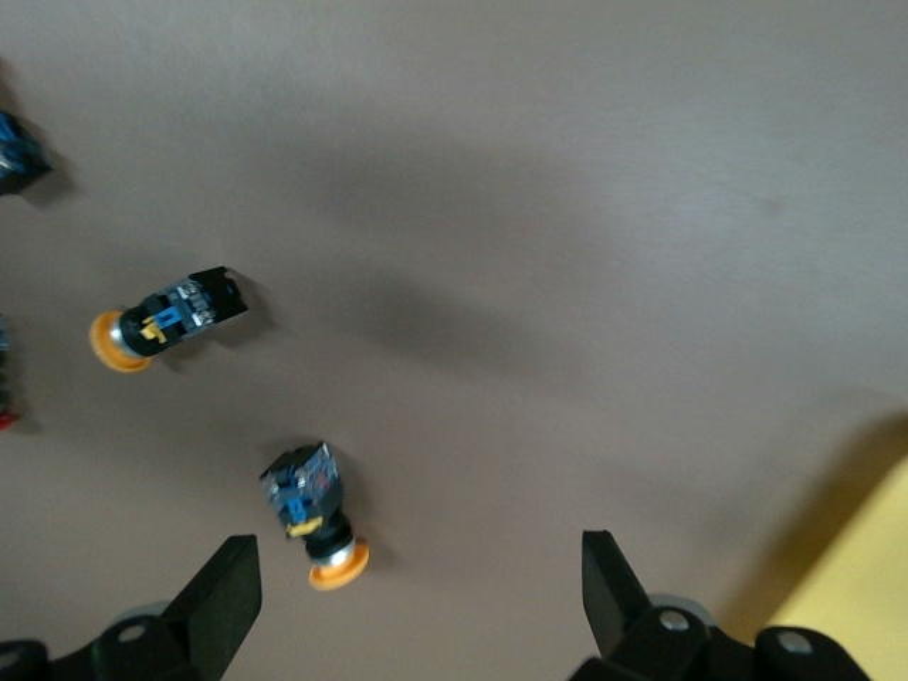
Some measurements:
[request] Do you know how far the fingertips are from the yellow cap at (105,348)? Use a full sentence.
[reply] From the fingertips, the distance to the yellow cap at (105,348) comes to 0.247 metres.
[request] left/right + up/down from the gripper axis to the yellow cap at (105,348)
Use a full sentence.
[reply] The in-plane displacement from the gripper axis to the yellow cap at (105,348) amounts to 0.188 metres to the left and 0.039 metres up.
